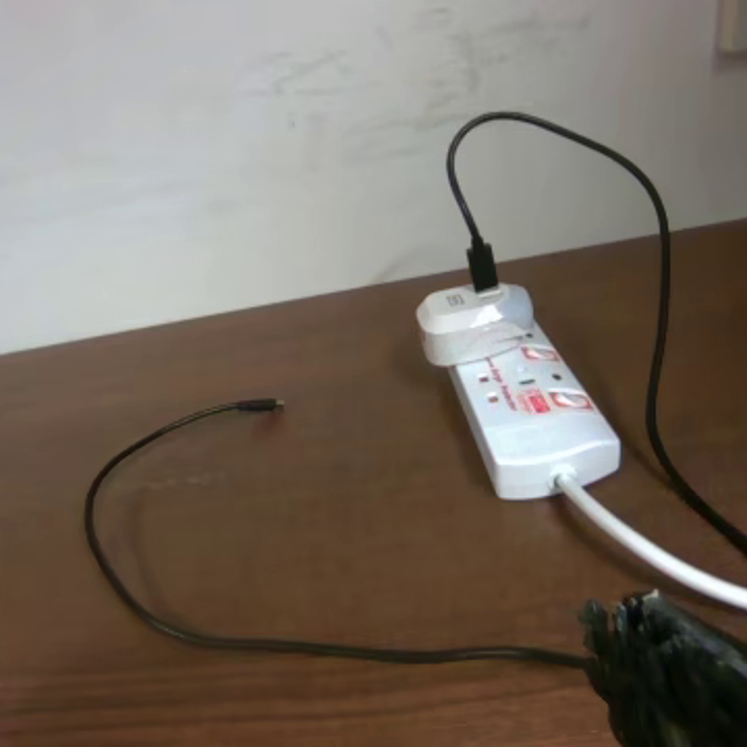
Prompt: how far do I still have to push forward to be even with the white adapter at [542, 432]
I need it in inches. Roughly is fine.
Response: For the fingertips to be even with the white adapter at [542, 432], the arm must advance 9 inches.

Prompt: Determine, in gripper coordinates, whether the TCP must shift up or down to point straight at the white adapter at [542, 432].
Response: In the gripper's frame, the vertical direction toward the white adapter at [542, 432] is down.

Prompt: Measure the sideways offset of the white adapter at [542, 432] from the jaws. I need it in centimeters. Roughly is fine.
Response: The side offset from the fingertips to the white adapter at [542, 432] works out to 13 centimeters to the right.

